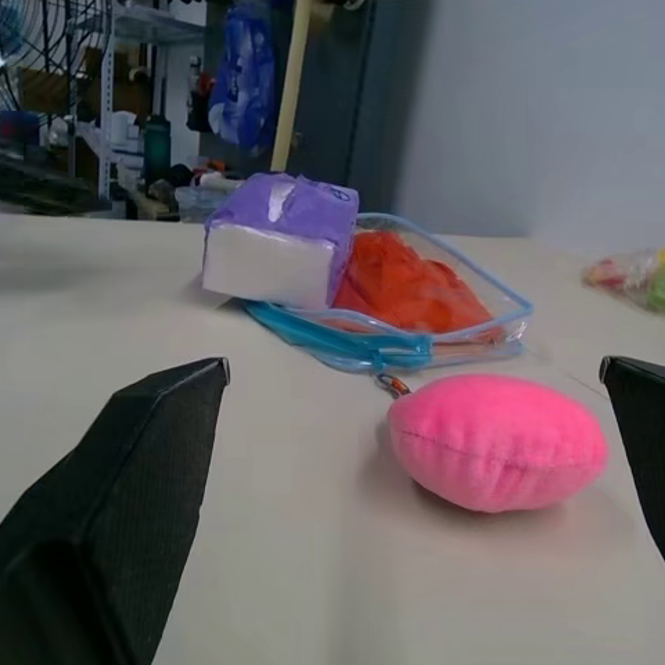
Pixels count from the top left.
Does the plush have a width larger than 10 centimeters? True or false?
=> False
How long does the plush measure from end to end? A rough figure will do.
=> 9 centimeters, roughly.
